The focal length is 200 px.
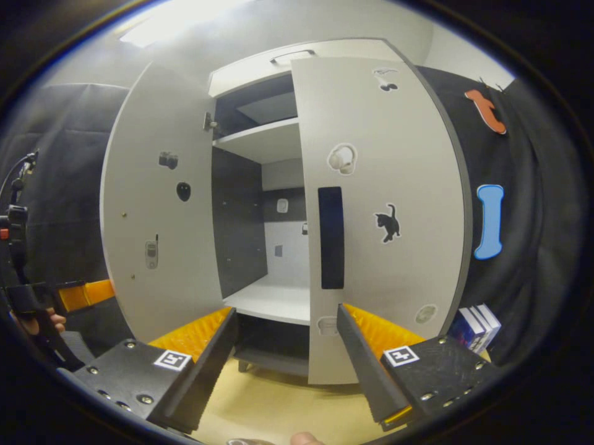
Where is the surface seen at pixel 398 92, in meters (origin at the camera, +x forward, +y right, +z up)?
(0.235, 0.177, 0.249)

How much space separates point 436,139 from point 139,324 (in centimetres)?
59.0

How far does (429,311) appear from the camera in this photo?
24.0 cm

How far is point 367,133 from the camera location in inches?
10.05

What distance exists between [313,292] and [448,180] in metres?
0.283

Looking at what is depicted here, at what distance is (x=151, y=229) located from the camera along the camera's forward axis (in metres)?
0.267

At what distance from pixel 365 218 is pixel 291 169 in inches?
17.22

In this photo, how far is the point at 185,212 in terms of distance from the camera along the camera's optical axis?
1.123ft

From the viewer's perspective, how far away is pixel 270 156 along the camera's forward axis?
56.4 cm

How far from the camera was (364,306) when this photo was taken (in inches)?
10.49

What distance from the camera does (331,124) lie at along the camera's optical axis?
10.50 inches

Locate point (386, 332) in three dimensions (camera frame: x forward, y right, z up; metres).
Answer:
(0.098, 0.058, -0.078)

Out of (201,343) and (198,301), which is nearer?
(201,343)

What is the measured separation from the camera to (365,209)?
0.262 meters

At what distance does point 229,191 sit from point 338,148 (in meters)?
0.327

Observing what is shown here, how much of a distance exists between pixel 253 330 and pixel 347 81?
0.764 meters

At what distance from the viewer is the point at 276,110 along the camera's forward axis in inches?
21.12

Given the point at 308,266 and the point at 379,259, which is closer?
the point at 379,259

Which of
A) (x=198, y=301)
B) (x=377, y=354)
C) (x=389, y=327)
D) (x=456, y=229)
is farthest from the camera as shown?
(x=198, y=301)

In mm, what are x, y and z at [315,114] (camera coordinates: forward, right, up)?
(272, 32, 196)

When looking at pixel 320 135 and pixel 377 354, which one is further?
pixel 320 135

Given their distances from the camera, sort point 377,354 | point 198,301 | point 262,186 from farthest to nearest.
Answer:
point 262,186
point 198,301
point 377,354

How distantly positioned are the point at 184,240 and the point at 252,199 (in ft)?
0.987
